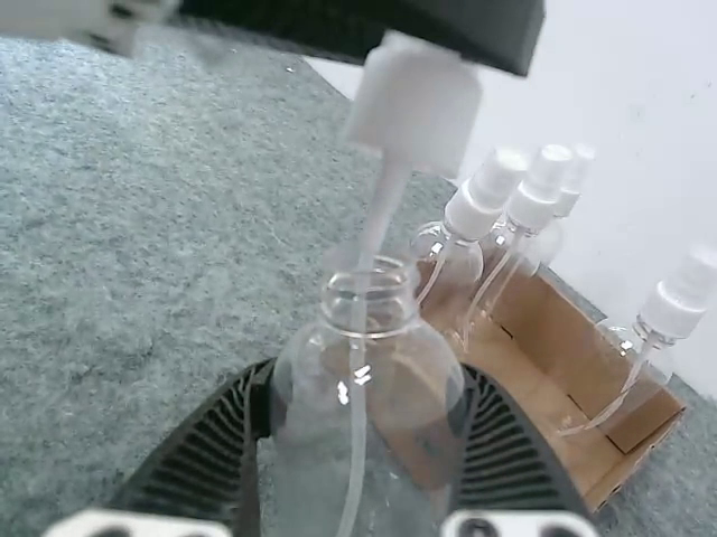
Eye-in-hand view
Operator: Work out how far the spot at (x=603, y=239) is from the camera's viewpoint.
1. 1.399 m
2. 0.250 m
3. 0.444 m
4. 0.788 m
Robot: 3. 0.444 m
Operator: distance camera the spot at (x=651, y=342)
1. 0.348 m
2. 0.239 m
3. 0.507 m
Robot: 2. 0.239 m
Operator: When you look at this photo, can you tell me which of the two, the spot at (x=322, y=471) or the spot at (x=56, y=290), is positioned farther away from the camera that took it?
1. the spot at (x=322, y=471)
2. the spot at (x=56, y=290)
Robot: 2. the spot at (x=56, y=290)
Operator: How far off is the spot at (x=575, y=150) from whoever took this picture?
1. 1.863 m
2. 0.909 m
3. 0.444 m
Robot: 3. 0.444 m
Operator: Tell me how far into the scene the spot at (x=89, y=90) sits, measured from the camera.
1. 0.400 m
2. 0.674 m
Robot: 1. 0.400 m
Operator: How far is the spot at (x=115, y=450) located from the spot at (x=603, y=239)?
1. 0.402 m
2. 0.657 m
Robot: 1. 0.402 m
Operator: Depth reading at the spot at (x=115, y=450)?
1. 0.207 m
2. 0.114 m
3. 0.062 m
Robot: 1. 0.207 m
